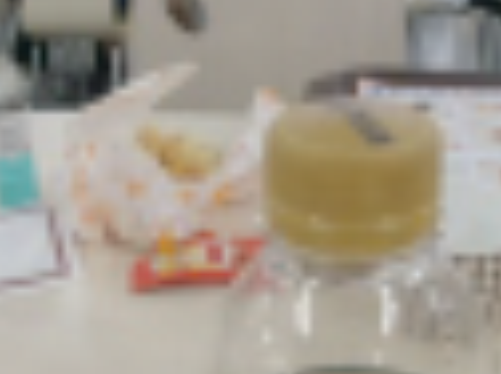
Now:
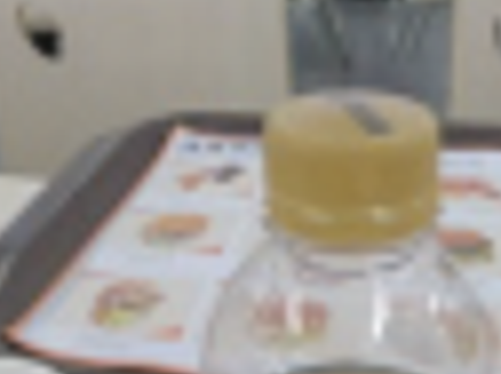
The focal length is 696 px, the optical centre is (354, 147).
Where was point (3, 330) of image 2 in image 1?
hidden
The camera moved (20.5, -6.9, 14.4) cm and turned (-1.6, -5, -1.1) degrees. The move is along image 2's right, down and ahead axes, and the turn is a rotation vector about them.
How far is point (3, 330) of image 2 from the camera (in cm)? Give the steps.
Match in image 1: hidden, so can't triangulate
Depth ≈ 31.1 cm
